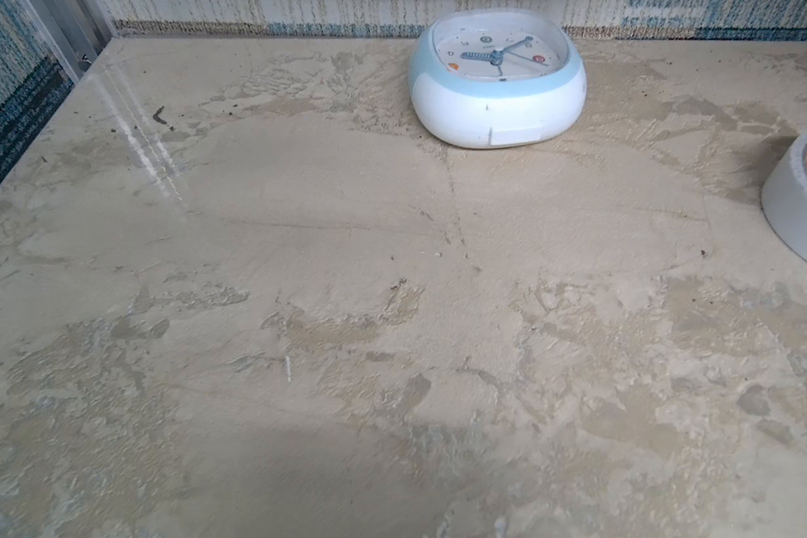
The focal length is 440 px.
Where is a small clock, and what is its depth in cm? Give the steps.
Position in the image: (497, 79)
Endpoints: (410, 85), (584, 70)
Size in the image = √((584 − 410)² + (85 − 70)²) = 175 px
Physical size ≈ 9.9 cm
Depth = focal length × physical size ÷ size in the image = 440 × 9.9 ÷ 175 = 24.9 cm
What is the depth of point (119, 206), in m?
0.239
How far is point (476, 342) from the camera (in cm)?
19.4
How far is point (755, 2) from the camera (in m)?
0.349
